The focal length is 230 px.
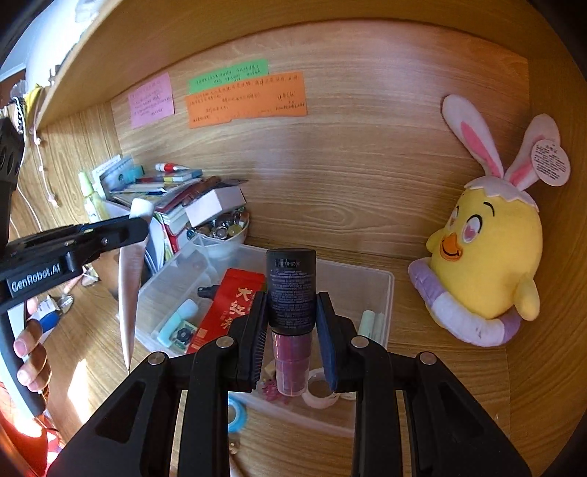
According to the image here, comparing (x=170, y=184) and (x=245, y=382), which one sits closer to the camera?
(x=245, y=382)

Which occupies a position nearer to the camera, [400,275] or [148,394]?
[148,394]

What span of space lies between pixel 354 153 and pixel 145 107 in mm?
405

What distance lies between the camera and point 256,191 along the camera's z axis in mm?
361

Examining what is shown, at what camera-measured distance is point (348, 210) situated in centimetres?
32.5

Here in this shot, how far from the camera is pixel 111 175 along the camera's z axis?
348 mm

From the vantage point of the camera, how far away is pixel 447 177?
238mm

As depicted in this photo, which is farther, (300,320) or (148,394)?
(300,320)

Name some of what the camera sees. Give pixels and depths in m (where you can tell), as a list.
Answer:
- yellow plush chick (488,250)
- red packet (228,305): 0.241 m
- pale green stick (367,321): 0.235 m
- blue tape ring (237,417)
- light blue tube (176,321): 0.244 m
- black cap (291,294): 0.105 m

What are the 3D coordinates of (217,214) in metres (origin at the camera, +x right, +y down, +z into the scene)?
(-0.108, -0.043, 0.326)

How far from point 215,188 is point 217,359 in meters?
0.28

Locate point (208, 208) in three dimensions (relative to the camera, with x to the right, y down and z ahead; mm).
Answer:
(-120, -51, 320)

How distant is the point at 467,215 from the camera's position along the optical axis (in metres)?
0.17

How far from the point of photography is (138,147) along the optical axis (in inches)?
15.35

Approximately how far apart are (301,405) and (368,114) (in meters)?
0.33

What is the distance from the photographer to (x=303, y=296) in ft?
0.35

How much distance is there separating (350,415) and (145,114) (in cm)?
57.3

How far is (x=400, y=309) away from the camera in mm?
257
